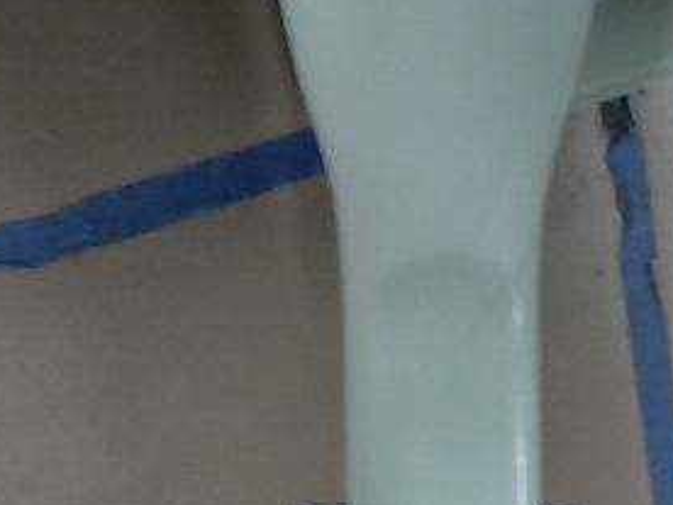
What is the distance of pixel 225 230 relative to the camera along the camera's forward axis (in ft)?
0.710

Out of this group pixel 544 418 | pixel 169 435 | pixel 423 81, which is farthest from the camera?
pixel 544 418

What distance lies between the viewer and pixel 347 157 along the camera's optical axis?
0.133 metres

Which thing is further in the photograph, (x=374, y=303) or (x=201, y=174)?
(x=201, y=174)

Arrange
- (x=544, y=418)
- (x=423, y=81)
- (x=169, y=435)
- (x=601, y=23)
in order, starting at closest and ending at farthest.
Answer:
(x=423, y=81)
(x=601, y=23)
(x=169, y=435)
(x=544, y=418)

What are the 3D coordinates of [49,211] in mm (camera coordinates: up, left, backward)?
(8, 51, -204)

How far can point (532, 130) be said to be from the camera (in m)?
0.130

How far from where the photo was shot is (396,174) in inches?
5.14

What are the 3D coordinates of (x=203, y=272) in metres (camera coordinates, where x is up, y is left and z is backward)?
(-0.004, 0.025, -0.217)

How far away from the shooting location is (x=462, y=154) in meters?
0.129

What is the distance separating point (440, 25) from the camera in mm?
123

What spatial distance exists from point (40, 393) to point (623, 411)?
5.13 inches

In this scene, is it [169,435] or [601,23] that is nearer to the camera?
[601,23]

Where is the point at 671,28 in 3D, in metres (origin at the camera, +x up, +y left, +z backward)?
(0.040, -0.060, -0.199)

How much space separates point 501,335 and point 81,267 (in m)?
0.100

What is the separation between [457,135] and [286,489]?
0.127 m

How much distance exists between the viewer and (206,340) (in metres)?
0.221

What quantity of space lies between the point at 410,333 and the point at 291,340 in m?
0.095

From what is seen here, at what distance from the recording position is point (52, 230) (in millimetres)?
205

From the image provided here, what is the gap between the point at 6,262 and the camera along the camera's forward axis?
0.204 m

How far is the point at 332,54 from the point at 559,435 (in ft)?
0.501

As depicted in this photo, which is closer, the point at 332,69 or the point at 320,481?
the point at 332,69
